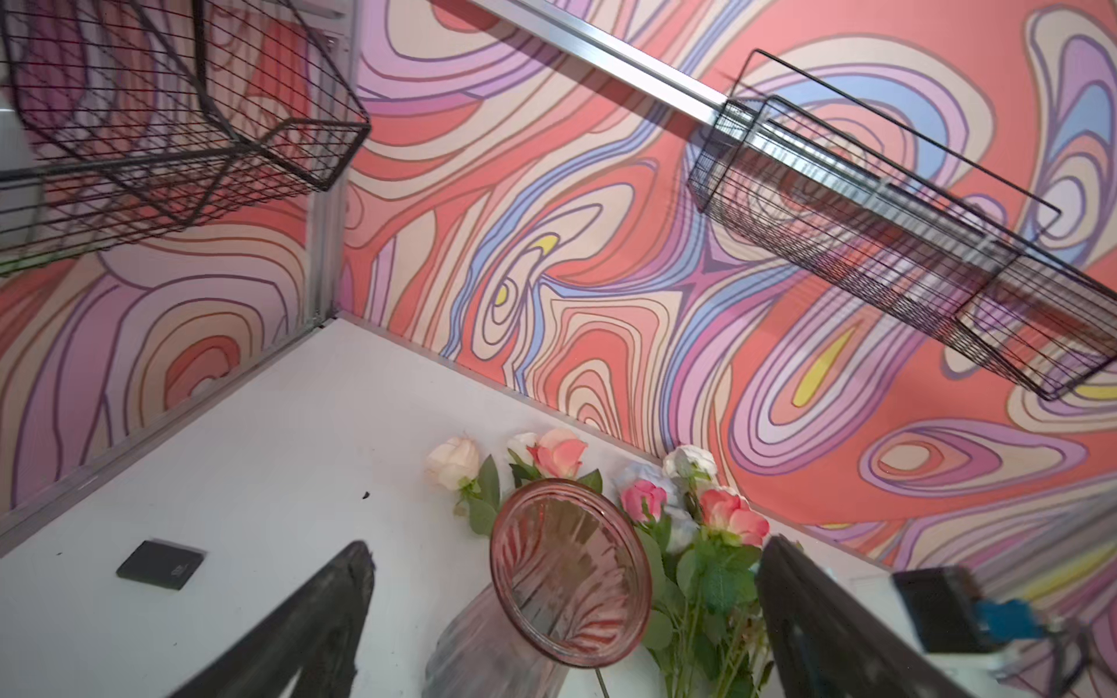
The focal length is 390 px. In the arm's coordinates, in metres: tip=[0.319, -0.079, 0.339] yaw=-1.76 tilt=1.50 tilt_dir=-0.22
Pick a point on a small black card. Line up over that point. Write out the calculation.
Small black card: at (160, 563)
Where the gripper would land: below the image
Offset right in the image ≈ -0.206 m
Offset up in the image ≈ 0.134 m
Image right, in the arm's axes = (cos(yaw), sin(yaw)) = (cos(-1.76), sin(-1.76)) = (-0.188, -0.982)
Image up, in the arm's axes = (-sin(yaw), cos(yaw)) = (0.982, -0.188)
Move = offset right * image right + offset up * image up = -0.206 * (-0.188, -0.982) + 0.134 * (0.982, -0.188) = (0.170, 0.177) m
New position = tip + move = (0.319, -0.079) + (0.170, 0.177) = (0.489, 0.098) m
Distance to move = sqrt(0.170^2 + 0.177^2) = 0.245 m
Lined up before the move (within 0.02 m)? 0.245 >= 0.02, so no
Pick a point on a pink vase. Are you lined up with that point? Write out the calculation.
Pink vase: at (544, 558)
Where the gripper would land: below the image
Offset right in the image ≈ 0.059 m
Offset up in the image ≈ 0.104 m
Image right, in the arm's axes = (cos(yaw), sin(yaw)) = (cos(-1.76), sin(-1.76)) = (-0.188, -0.982)
Image up, in the arm's axes = (-sin(yaw), cos(yaw)) = (0.982, -0.188)
Move = offset right * image right + offset up * image up = 0.059 * (-0.188, -0.982) + 0.104 * (0.982, -0.188) = (0.091, -0.077) m
New position = tip + move = (0.319, -0.079) + (0.091, -0.077) = (0.410, -0.156) m
Distance to move = sqrt(0.091^2 + (-0.077)^2) = 0.119 m
Lined up (within 0.02 m)? 0.119 >= 0.02, so no
